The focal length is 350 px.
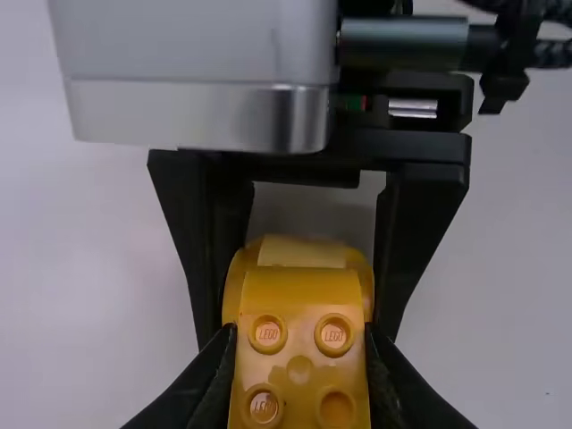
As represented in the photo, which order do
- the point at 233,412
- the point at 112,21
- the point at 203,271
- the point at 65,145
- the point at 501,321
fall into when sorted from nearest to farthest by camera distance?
the point at 112,21, the point at 233,412, the point at 203,271, the point at 501,321, the point at 65,145

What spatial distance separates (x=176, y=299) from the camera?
0.159 m

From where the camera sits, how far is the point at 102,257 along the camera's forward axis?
0.557 feet

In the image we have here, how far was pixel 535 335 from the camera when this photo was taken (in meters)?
0.150

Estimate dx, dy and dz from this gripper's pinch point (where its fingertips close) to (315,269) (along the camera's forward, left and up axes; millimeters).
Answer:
(10, -6, 19)

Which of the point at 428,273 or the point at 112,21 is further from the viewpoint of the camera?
the point at 428,273

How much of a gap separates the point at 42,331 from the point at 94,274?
31 mm

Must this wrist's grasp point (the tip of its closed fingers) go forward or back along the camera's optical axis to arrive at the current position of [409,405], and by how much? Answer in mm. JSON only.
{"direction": "back", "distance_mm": 39}

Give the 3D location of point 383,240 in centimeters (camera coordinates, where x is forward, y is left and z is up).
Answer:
(10.9, -2.8, -0.7)

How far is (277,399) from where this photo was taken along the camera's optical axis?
0.079 m

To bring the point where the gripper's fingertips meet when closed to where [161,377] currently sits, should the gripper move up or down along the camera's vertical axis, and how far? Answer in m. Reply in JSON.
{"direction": "down", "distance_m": 0.031}

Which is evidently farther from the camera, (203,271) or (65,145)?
(65,145)

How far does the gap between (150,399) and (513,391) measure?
0.146 metres

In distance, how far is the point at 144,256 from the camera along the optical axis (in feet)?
0.558

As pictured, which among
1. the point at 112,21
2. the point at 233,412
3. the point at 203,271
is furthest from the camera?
the point at 203,271

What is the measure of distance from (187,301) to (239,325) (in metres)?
0.079

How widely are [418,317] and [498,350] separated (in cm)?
3.5

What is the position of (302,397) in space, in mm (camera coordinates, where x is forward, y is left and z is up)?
(81, -2, -42)

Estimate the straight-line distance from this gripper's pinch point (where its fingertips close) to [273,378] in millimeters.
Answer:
13

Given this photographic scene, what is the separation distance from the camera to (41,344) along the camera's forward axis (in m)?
0.149

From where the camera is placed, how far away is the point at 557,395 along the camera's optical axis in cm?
13.9

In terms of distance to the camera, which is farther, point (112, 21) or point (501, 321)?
point (501, 321)

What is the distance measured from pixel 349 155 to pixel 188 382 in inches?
2.71

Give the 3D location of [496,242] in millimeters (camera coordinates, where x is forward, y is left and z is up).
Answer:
(173, -101, -12)

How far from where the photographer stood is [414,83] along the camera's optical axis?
0.100 metres

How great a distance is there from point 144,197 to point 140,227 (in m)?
0.019

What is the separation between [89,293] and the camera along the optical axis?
0.527ft
